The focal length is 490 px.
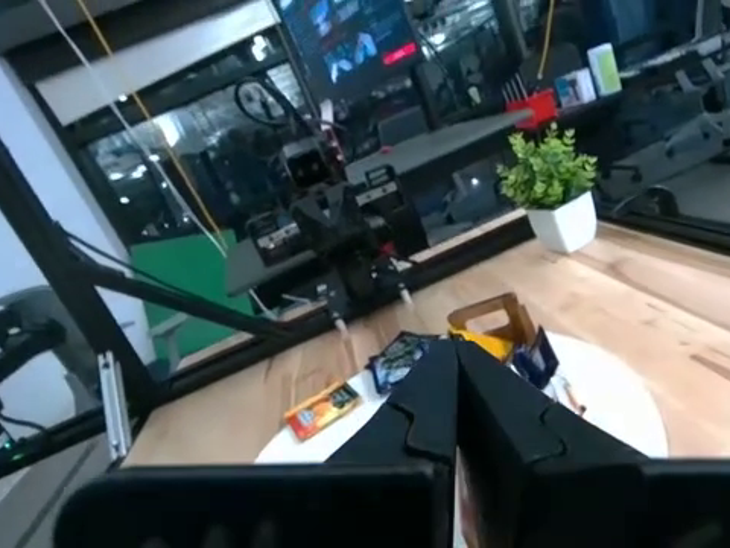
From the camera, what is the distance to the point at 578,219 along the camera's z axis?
639 millimetres

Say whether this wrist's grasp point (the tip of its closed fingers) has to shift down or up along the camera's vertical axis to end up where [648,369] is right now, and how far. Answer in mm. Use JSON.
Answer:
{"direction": "down", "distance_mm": 58}

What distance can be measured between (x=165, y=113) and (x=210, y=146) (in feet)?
1.273

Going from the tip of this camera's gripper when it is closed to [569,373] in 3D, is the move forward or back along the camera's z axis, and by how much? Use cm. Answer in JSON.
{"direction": "forward", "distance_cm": 30.7}

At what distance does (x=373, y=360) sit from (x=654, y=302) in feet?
1.001

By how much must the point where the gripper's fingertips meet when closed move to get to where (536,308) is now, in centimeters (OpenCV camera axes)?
(17.6, 2.0, 44.4)

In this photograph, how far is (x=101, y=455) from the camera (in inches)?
27.02

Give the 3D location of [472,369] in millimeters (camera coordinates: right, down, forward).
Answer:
(19, 17, 87)

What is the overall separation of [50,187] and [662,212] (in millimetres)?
3899

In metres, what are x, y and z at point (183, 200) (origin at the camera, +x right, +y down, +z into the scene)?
(-1.335, -0.548, 3.808)

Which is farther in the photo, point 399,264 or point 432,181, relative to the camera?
point 432,181

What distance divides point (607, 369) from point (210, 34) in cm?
388.4

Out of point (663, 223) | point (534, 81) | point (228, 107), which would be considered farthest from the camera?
point (228, 107)

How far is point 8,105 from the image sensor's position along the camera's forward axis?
3.518 m

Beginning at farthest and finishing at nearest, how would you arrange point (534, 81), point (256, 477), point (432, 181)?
point (534, 81), point (432, 181), point (256, 477)

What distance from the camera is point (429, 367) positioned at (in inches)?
3.47

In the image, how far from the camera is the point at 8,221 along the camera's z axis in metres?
0.666

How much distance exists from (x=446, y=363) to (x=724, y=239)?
543 mm

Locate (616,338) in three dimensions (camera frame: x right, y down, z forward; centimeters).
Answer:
(23.1, 5.9, 43.1)

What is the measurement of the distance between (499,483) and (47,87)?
435.6cm

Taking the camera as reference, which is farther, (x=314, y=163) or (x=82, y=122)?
(x=82, y=122)

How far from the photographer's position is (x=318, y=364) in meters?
0.669

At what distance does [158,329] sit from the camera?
2074 mm

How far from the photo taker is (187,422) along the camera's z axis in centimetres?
67.1

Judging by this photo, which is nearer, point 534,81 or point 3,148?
point 3,148

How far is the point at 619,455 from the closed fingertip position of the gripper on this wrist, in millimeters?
51

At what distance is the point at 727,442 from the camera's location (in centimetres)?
28.5
